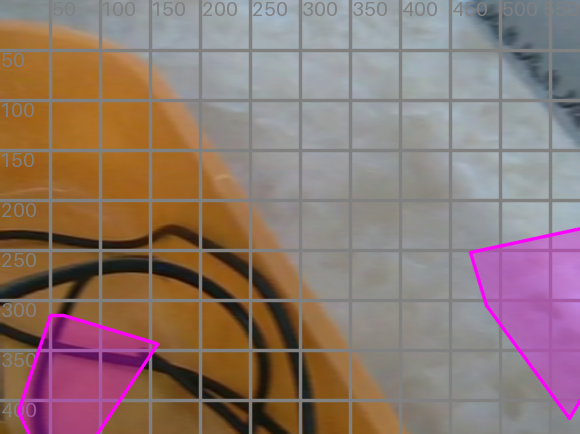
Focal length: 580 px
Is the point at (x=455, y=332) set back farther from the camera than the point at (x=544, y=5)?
No.
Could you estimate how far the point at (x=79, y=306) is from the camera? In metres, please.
0.184 meters.
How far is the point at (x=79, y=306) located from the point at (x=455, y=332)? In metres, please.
0.131 meters.
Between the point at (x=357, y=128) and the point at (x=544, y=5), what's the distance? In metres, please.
0.240 meters.
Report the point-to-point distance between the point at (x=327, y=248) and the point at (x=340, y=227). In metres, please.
0.013 meters.
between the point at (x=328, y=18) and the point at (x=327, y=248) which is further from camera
The point at (x=328, y=18).
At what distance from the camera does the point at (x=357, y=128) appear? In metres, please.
0.280 meters.
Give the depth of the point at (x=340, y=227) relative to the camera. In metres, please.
0.234 meters.
